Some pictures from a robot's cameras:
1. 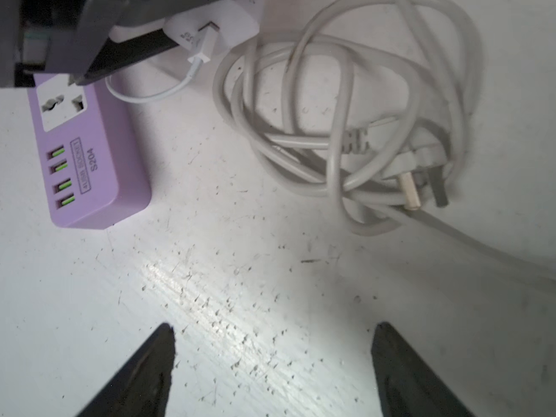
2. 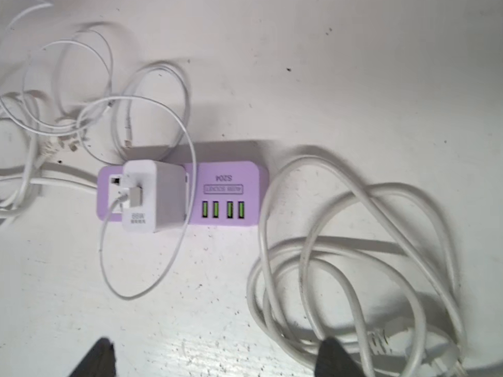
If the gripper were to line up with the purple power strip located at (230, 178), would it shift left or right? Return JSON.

{"estimate": "right"}

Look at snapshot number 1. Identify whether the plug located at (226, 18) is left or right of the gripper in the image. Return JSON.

{"estimate": "left"}

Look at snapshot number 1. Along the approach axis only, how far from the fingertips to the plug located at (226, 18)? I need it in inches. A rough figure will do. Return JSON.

{"estimate_in": 4}

